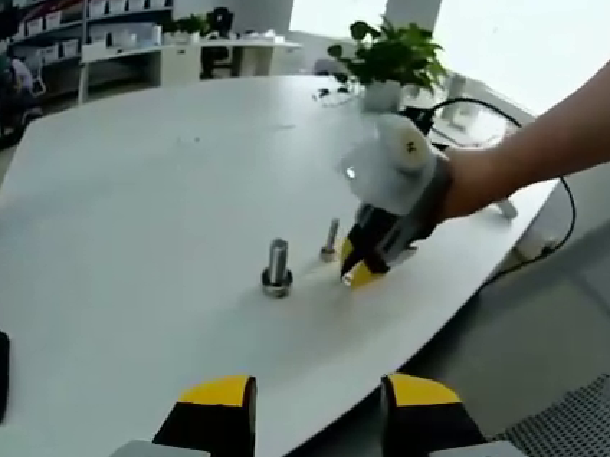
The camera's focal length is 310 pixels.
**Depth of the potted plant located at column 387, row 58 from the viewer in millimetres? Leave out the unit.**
907

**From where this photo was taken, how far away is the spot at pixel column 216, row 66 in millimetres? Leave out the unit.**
3869

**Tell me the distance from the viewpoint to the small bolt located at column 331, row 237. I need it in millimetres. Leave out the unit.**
384

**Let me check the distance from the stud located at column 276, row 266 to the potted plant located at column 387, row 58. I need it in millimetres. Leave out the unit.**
916

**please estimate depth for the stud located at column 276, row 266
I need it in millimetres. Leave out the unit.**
318

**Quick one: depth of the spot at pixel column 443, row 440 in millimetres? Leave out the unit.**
60

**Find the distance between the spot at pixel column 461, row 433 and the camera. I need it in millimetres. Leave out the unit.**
62

